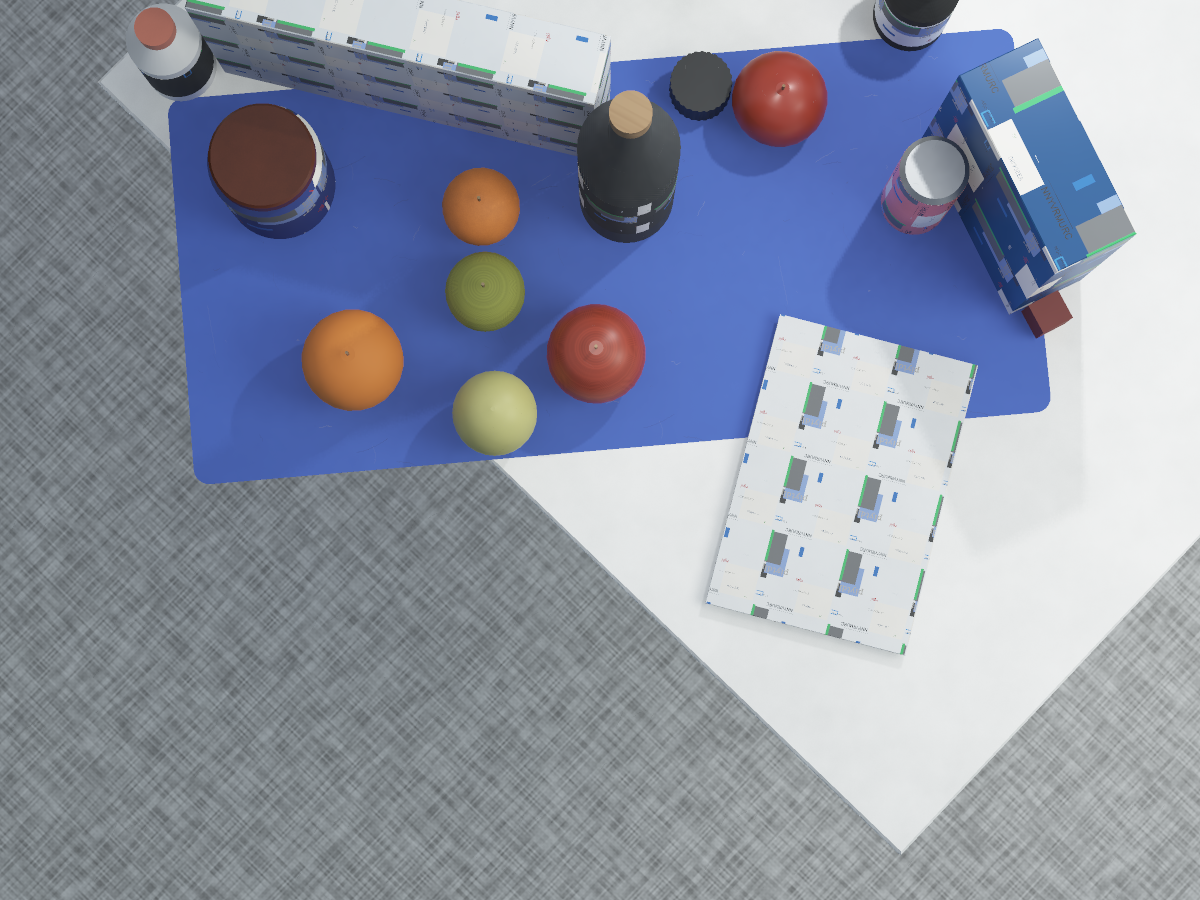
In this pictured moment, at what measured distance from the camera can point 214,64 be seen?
1995mm

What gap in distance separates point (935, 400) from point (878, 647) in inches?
7.94

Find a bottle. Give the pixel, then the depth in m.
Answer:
(627,167), 1.772 m

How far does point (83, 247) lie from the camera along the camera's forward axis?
2650 mm

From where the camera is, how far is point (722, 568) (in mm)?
1958

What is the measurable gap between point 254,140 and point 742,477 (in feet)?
1.518

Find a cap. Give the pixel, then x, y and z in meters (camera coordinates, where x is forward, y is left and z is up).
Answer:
(700, 85), at (1.971, -0.080, 0.290)

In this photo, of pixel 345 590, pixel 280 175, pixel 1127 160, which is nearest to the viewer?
pixel 280 175

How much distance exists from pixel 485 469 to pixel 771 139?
0.770 m

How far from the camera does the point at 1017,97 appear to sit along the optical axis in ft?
5.859

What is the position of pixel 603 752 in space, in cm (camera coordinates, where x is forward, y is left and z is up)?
(260.1, -0.4, -31.8)

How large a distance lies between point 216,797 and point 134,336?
0.497m

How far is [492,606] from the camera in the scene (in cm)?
261.5

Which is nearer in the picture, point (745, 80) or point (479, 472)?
point (745, 80)

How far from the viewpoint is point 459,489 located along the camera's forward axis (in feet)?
8.616

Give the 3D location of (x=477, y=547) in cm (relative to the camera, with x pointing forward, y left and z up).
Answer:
(262.1, 13.0, -10.3)

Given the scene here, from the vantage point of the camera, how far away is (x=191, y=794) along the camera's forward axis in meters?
2.597

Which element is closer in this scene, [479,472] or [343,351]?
[343,351]

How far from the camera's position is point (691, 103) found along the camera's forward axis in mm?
1970
